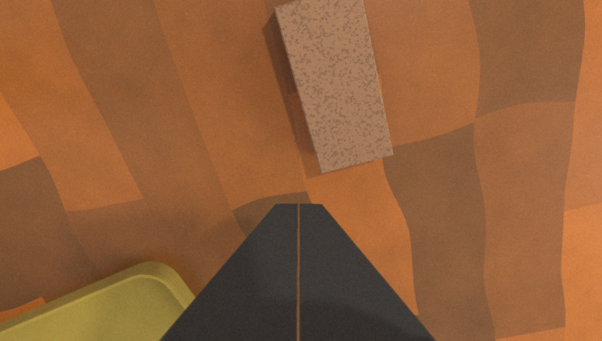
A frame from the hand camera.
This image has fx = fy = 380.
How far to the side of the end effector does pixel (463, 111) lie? Right: 10.4 cm
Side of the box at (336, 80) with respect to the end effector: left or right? Right
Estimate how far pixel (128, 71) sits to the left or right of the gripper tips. Left: 10.3 cm
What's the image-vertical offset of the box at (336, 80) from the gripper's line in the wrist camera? Up: 2.8 cm
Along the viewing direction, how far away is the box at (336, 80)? About 20.2 cm
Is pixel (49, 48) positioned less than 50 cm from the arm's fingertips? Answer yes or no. Yes
